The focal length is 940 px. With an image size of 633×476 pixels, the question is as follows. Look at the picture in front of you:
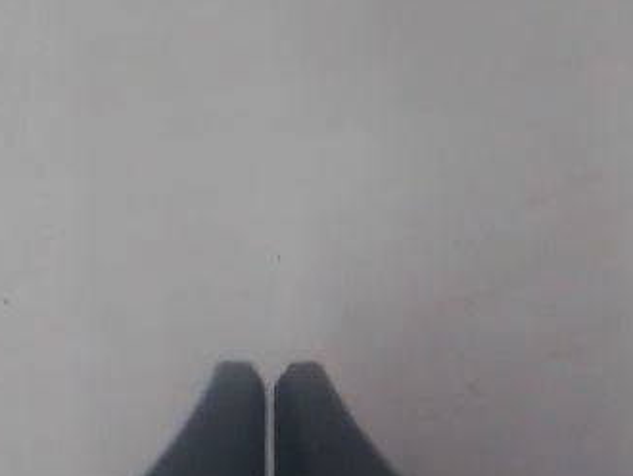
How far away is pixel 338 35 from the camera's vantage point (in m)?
0.27

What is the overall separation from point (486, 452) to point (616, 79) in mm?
105

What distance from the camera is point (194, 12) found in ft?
0.91

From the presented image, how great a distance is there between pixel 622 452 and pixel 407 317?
0.204 feet

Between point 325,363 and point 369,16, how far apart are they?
9.9 centimetres

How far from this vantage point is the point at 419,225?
0.26 meters

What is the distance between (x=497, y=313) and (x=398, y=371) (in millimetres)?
30

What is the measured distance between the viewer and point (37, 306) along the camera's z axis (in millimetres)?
269

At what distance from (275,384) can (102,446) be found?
0.548 ft

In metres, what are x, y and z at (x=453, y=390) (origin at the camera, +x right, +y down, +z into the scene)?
(0.036, 0.040, 0.252)

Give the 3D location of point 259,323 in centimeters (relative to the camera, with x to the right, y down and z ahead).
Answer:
(-1.6, 2.3, 26.0)

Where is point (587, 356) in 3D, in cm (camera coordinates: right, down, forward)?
(7.0, 3.0, 24.9)

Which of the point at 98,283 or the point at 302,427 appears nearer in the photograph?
the point at 302,427

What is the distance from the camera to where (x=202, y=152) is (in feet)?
0.88

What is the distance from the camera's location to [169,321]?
10.38 inches

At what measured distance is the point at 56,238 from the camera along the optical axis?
0.27 meters

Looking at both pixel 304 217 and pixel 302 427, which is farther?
pixel 304 217

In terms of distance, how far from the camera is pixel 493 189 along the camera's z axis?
0.26 meters

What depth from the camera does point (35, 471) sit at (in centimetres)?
26.2

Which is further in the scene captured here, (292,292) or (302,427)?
(292,292)

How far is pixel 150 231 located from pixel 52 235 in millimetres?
29
